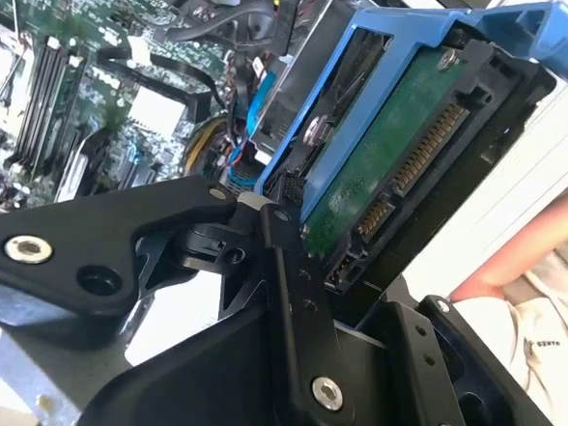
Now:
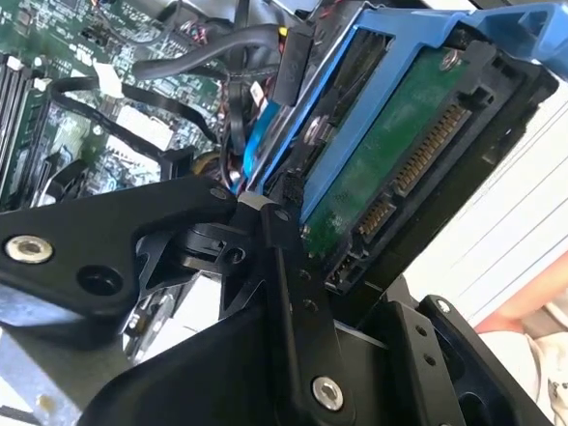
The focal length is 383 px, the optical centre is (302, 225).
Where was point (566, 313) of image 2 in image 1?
[544, 281]
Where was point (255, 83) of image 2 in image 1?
[256, 58]
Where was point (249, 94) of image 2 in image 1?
[252, 68]
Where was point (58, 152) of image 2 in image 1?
[86, 122]
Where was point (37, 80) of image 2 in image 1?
[72, 58]
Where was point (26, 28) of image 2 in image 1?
[63, 13]
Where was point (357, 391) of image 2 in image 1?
on the gripper
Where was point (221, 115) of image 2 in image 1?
[228, 88]
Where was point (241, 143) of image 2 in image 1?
[244, 106]
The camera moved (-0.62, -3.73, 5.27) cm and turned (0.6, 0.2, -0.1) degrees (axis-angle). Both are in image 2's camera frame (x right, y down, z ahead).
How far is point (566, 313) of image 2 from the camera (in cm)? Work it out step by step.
In image 1: (544, 281)
Lens distortion: small
With the camera's turn undone = (544, 281) rotated by (-0.6, -0.2, 0.1) degrees = (542, 285)
Disparity in y = 285 − 313 = -28 px
Pixels from centre = 285 − 225 = 60 px
Depth = (focal length × move down − pixels from centre × move ahead) ÷ disparity = (383 × (-3.73) − 60 × 5.27) ÷ (-28) = (-1428.59 − 316.2) ÷ (-28) = -1744.79 ÷ (-28) = 62.3 cm
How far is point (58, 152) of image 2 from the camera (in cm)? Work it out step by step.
In image 1: (86, 122)
Lens distortion: small
With the camera's turn undone = (86, 122) rotated by (-0.6, -0.2, 0.1) degrees = (85, 126)
Disparity in x = 85 − 58 = 27 px
Pixels from centre = 85 − 302 = -217 px
Depth = (focal length × move right − pixels from centre × move ahead) ÷ disparity = (383 × (-0.62) − (-217) × 5.27) ÷ 27 = (-237.46 − (-1143.59)) ÷ 27 = 906.13 ÷ 27 = 33.6 cm
